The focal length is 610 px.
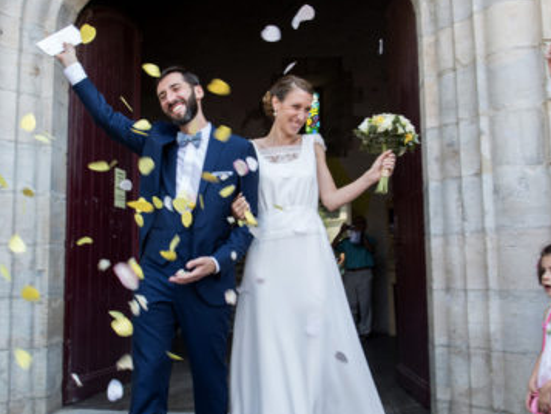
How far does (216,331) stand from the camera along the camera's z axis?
274cm

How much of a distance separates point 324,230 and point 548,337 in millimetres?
1058

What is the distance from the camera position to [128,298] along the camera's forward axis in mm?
5161

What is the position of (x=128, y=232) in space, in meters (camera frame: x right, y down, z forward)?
(-1.27, 0.22, 5.24)

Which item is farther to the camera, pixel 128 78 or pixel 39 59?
pixel 128 78

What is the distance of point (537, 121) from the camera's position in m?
3.53

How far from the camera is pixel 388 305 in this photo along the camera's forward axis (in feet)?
28.2

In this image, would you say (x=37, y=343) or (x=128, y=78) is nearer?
(x=37, y=343)

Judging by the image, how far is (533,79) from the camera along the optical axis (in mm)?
3561

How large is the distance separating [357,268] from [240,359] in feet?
18.3

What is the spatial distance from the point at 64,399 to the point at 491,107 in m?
3.31

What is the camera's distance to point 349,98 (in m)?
9.76

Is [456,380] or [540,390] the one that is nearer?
[540,390]

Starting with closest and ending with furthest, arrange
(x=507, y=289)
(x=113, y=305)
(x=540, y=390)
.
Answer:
1. (x=540, y=390)
2. (x=507, y=289)
3. (x=113, y=305)

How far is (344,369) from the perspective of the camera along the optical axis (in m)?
2.86

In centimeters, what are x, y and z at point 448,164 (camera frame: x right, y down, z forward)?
(103, -25, 380)

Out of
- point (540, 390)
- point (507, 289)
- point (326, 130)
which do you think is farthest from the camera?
point (326, 130)

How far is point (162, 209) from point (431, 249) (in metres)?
1.85

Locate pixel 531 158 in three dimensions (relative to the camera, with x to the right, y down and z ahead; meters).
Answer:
(1.40, -0.26, 3.51)

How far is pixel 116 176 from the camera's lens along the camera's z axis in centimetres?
494

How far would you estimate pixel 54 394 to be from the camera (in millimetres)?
3945

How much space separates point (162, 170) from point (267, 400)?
1.14 meters

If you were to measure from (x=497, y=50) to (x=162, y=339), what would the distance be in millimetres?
2486
